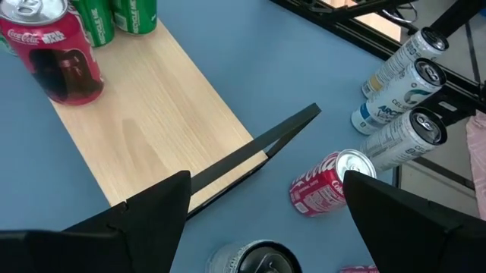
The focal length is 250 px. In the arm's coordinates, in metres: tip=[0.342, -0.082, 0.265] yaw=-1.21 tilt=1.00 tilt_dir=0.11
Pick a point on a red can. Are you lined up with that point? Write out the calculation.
Red can: pixel (65, 56)
Going straight down, the gripper lands at: (184, 262)
Gap right in the picture ≈ -0.164 m
Gap up in the picture ≈ 0.170 m
Picture right, in the arm's axes = (cos(yaw), sin(yaw)) = (cos(-1.21), sin(-1.21)) = (0.353, -0.936)
Picture up, in the arm's axes = (-sin(yaw), cos(yaw)) = (0.936, 0.353)
Move = gap right × picture right + gap up × picture up = -0.164 × (0.353, -0.936) + 0.170 × (0.936, 0.353) = (0.101, 0.214) m
New position = tip + move = (0.342, -0.082) + (0.101, 0.214) = (0.443, 0.132) m
Distance to move = √(0.101² + 0.214²) = 0.237 m
Lined up (within 0.02 m)? 0.237 ≥ 0.02, so no
